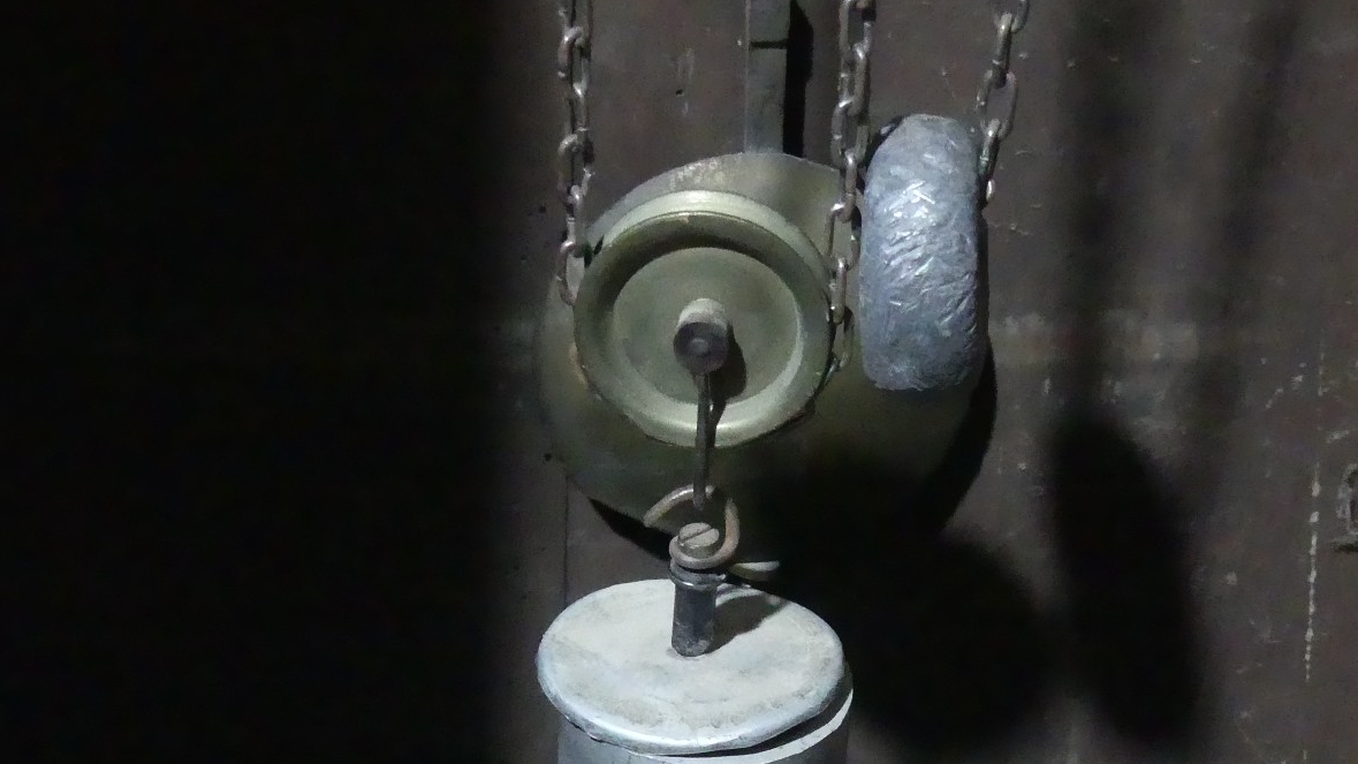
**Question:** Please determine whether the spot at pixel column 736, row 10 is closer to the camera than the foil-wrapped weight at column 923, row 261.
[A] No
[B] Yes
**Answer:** A

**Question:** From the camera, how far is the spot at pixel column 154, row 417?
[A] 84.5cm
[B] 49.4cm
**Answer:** A

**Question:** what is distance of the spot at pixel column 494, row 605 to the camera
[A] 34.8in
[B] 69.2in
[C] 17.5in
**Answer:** A

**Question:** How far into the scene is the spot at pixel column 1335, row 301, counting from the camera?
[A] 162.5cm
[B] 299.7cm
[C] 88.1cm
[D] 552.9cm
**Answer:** C

